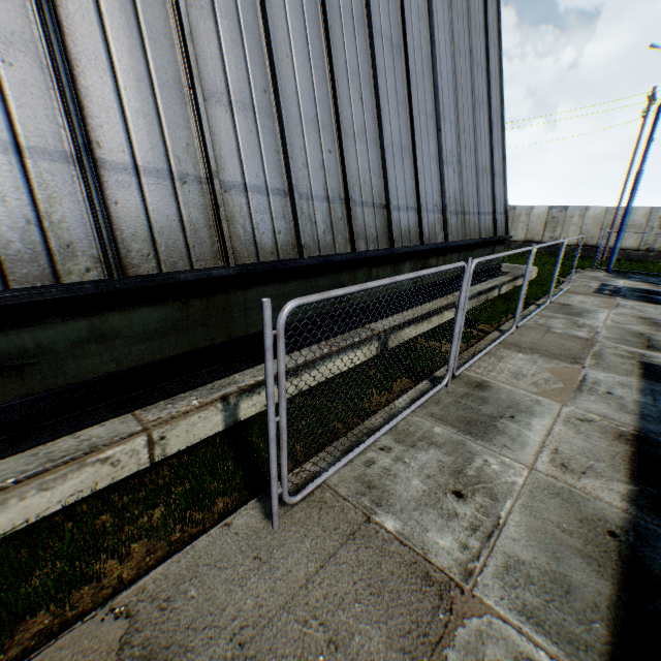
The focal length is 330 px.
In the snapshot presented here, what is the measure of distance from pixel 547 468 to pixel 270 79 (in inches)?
268

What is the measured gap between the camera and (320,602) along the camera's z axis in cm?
254

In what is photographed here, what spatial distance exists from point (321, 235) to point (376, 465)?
4127mm

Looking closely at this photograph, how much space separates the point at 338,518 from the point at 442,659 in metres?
1.27

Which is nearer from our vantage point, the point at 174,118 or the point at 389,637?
the point at 389,637

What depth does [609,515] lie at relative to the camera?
132 inches

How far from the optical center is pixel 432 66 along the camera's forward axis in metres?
8.94

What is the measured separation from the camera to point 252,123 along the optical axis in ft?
16.6

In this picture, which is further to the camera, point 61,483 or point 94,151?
point 94,151

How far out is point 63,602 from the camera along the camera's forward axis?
2.66 m

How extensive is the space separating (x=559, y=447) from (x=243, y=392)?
4266 mm

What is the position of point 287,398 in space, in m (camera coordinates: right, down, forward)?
(-0.71, 1.13, 5.50)

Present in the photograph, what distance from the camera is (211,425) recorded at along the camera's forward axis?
4332 millimetres

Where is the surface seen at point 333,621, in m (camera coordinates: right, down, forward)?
(0.02, 2.14, 2.43)

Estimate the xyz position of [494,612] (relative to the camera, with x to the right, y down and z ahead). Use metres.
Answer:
(1.24, 2.15, 2.51)

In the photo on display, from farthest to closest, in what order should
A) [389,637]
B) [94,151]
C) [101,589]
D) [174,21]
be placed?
[174,21], [94,151], [101,589], [389,637]

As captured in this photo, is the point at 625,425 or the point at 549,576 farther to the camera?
the point at 625,425

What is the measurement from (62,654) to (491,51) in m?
17.5

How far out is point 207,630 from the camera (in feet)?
7.74

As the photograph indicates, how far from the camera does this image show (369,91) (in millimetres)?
7066

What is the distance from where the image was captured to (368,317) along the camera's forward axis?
7.57 metres

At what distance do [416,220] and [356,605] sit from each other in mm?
8155

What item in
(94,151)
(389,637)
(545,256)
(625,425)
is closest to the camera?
(389,637)
